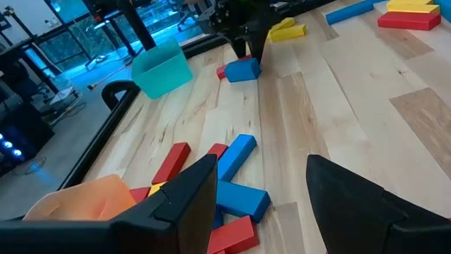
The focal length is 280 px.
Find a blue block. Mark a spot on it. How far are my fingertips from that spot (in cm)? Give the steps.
Where the fingertips would meet: pixel (264, 168), depth ≈ 11.0 cm
Blue block: pixel (242, 200), depth ≈ 28.6 cm
Forward = object depth - fingertip depth = 28.6 - 11.0 = 17.6 cm
Right of the fingertips ≈ -0.6 cm
Down from the fingertips ≈ 6.3 cm
Distance = √(forward² + right² + down²) = √(17.6² + (-0.6)² + 6.3²) = 18.7 cm
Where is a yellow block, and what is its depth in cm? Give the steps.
Pixel: (290, 33)
Opposite edges: (271, 37), (305, 29)
Span in pixels = √((305 - 271)² + (37 - 29)²) = 35 px
True span ≈ 7.7 cm
Distance from the camera = focal length × true span / span in pixels = 280 × 7.7 / 35 = 61.6 cm
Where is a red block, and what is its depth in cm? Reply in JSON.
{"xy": [171, 167], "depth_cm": 38.4}
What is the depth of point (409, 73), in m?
0.357
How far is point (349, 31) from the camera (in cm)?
52.3
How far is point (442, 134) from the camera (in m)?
0.268
